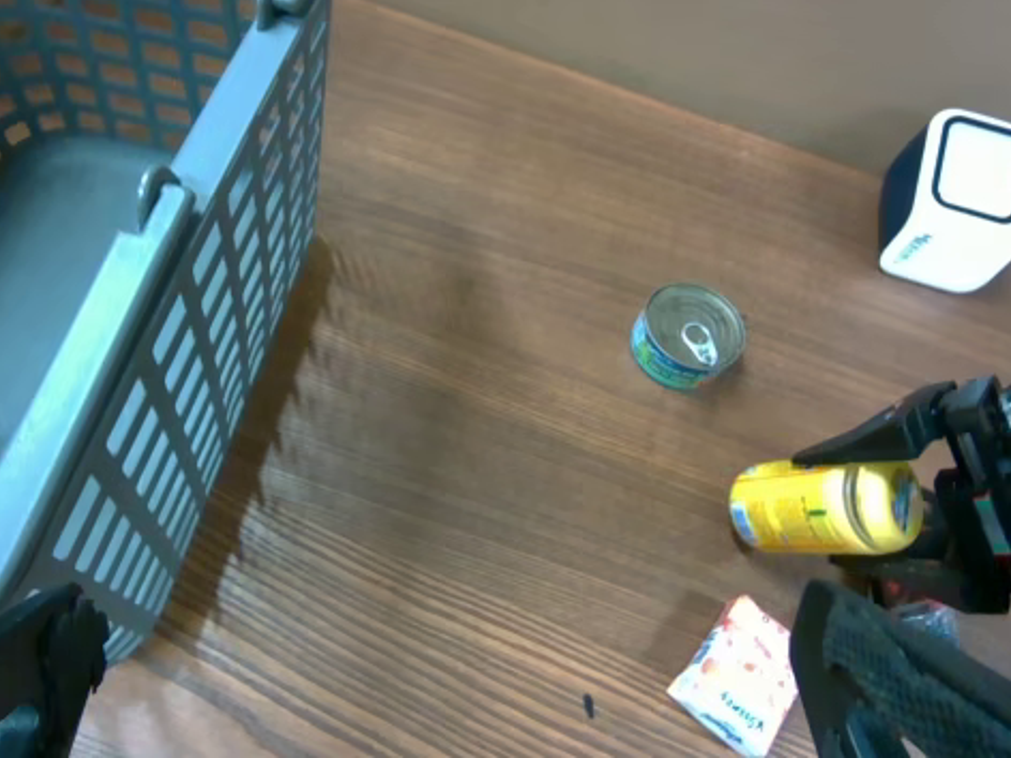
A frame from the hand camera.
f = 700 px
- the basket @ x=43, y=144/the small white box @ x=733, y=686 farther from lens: the basket
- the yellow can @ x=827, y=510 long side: 10.1cm
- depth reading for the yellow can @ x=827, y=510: 37.5cm
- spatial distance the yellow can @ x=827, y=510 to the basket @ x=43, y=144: 57.7cm
